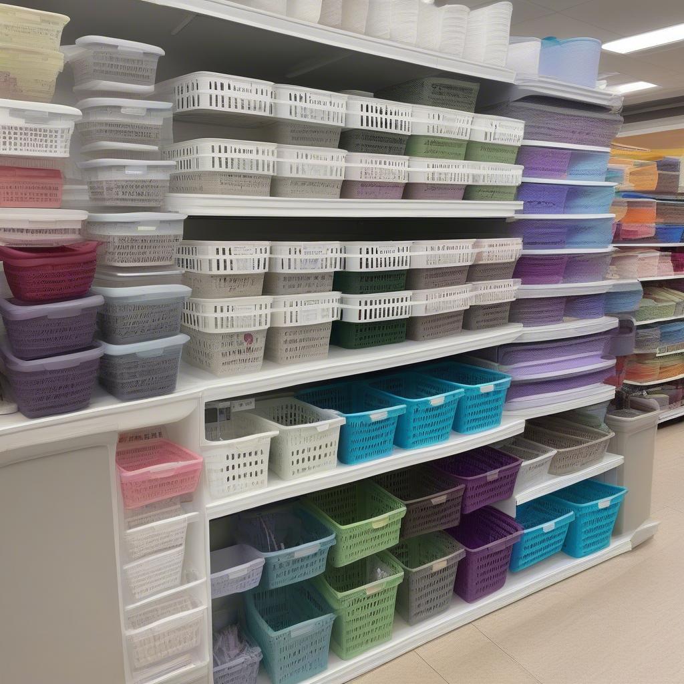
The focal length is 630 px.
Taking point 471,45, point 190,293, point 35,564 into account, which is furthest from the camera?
point 471,45

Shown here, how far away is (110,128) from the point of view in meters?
1.57

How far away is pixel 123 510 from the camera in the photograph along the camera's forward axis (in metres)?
1.60

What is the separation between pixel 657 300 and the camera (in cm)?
465

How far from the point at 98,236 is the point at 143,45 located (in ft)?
1.57

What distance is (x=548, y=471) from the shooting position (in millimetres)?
2693

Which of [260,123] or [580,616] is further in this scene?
[580,616]

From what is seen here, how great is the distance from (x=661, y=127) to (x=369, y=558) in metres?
8.78

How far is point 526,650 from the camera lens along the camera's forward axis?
228 centimetres

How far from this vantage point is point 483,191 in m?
2.35

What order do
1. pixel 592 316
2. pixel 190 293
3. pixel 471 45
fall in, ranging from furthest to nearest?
pixel 592 316 → pixel 471 45 → pixel 190 293

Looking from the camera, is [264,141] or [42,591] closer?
[42,591]

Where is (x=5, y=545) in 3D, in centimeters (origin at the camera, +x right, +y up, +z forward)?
(-73, -44, 136)

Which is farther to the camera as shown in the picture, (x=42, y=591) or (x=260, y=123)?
(x=260, y=123)

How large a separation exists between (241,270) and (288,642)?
115 centimetres

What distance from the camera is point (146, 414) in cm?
158

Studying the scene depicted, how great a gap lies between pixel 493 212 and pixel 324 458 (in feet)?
3.67

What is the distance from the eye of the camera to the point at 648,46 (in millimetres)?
5973

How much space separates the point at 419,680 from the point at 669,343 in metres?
3.65

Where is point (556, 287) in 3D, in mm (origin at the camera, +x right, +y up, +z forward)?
(883, 224, 2584)

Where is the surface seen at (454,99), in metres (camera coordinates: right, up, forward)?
(0.40, 0.86, 2.21)

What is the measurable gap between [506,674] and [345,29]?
216 cm

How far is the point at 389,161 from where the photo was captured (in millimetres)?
2025
